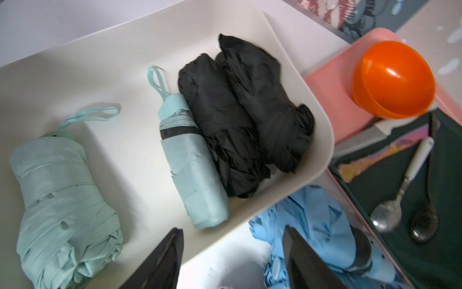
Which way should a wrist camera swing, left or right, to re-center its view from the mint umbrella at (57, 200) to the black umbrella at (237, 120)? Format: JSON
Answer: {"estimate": "right"}
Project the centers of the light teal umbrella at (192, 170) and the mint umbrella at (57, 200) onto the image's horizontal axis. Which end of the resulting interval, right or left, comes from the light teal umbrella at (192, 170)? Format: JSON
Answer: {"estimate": "right"}
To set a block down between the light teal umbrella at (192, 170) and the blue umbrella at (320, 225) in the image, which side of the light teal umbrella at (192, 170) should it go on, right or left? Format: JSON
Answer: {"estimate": "right"}
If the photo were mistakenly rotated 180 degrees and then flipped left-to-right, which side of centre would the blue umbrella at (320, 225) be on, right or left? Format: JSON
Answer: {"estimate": "right"}
